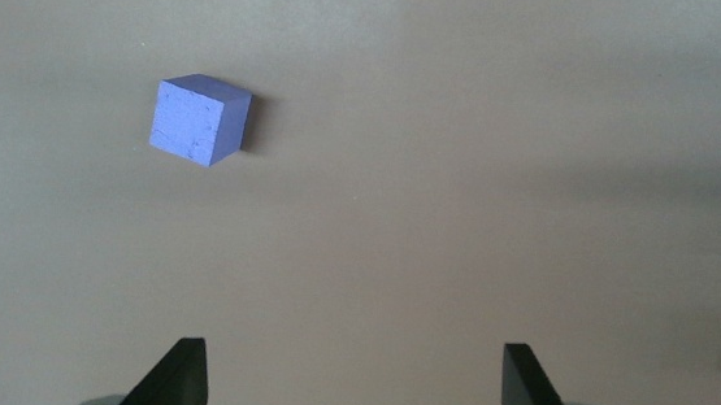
Input: Depth estimate for the purple block at (x=199, y=120), please.
Output: Around 16.9 inches.
Input: For alignment with the purple block at (x=199, y=120), how much vertical motion in the tool frame does the gripper need?
Output: Up by 3.5 inches.
Input: Say whether the arm needs to shift left or right to align with the purple block at (x=199, y=120).
Output: Left.
